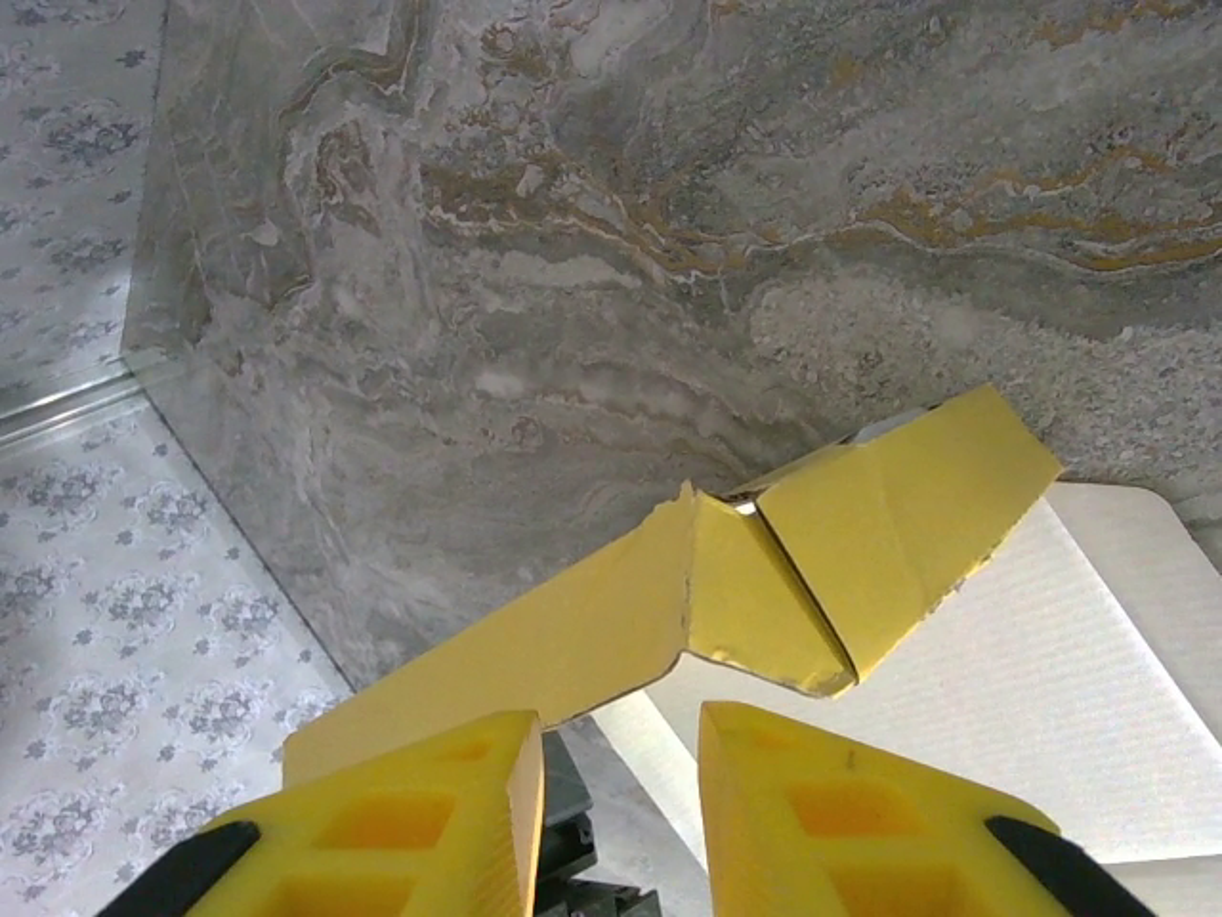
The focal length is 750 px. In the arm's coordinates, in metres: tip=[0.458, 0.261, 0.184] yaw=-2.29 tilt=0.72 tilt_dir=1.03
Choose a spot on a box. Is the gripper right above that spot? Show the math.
Box: at (898, 505)
Going straight down, the gripper lands at: (754, 606)
Offset right in the image ≈ 0.003 m
Offset up in the image ≈ -0.007 m (as if seen from straight overhead; perspective puts the point's pixel above the landing spot)
Image right, in the arm's axes = (cos(yaw), sin(yaw)) = (cos(-2.29), sin(-2.29)) = (-0.659, -0.752)
Image up, in the arm's axes = (-sin(yaw), cos(yaw)) = (0.752, -0.659)
Move = offset right × image right + offset up × image up = 0.003 × (-0.659, -0.752) + (-0.007) × (0.752, -0.659) = (-0.007, 0.002) m
Goal = tip + move = (0.458, 0.261) + (-0.007, 0.002) = (0.451, 0.263) m
Distance to move = √((-0.007)² + 0.002²) = 0.007 m
Lined up (within 0.02 m)? 0.007 < 0.02, so yes
